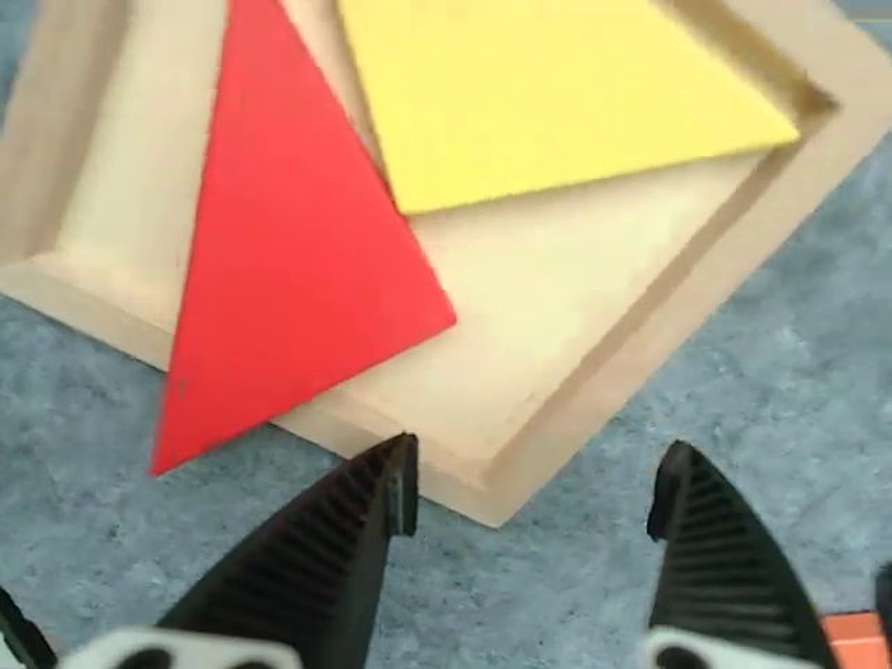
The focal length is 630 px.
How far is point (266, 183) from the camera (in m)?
0.106
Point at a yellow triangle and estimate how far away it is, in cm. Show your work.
Location: (544, 84)
Opposite edges: (371, 108), (764, 36)
Size in pixels = √((764 - 371)² + (108 - 36)²) = 400 px
True size ≈ 6.2 cm
Depth = focal length × true size / size in pixels = 630 × 6.2 / 400 = 9.8 cm
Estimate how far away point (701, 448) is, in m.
0.150
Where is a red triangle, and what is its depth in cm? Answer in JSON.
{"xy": [287, 264], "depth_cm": 11.3}
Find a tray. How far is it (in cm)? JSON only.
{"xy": [655, 336], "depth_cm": 12.3}
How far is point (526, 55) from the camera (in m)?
0.097
